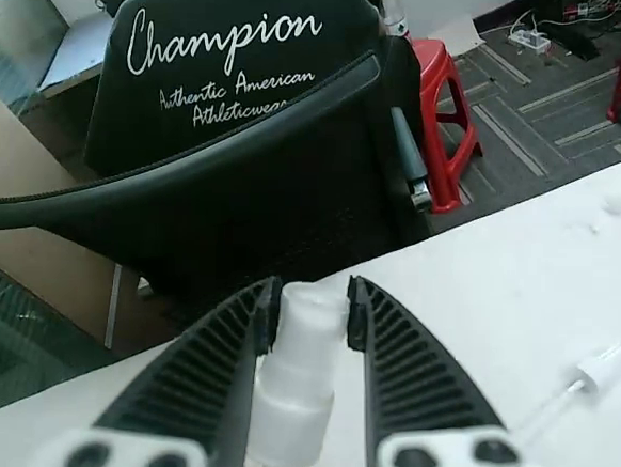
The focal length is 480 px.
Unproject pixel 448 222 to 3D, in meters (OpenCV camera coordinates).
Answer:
(0.454, -0.035, 1.567)

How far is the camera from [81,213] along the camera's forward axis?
0.563 meters

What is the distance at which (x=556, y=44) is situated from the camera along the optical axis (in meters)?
2.070

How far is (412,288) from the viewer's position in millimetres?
529

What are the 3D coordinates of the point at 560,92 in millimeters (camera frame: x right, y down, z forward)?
(964, -542, 1837)

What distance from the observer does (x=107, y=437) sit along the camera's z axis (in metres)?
0.075

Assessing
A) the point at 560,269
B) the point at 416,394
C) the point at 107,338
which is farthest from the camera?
the point at 107,338

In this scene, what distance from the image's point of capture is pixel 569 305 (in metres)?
0.445

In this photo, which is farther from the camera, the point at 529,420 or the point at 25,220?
the point at 25,220

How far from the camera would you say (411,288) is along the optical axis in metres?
0.529

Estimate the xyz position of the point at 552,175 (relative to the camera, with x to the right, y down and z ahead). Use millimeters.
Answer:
(792, -189, 1560)

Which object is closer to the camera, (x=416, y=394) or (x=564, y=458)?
(x=416, y=394)

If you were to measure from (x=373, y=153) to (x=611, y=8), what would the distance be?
208.4 cm

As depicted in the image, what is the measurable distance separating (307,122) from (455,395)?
1.489 ft

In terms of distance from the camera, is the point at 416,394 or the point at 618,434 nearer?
the point at 416,394

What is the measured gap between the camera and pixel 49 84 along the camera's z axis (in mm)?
1719

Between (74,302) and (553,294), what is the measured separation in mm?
1329

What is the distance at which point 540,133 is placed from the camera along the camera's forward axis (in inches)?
67.84

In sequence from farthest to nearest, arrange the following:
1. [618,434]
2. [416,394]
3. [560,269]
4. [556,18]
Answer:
[556,18] > [560,269] > [618,434] > [416,394]

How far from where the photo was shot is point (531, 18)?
2.245m

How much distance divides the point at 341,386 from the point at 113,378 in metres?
0.299

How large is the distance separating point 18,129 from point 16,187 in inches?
8.87

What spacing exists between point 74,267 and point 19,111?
22.40 inches
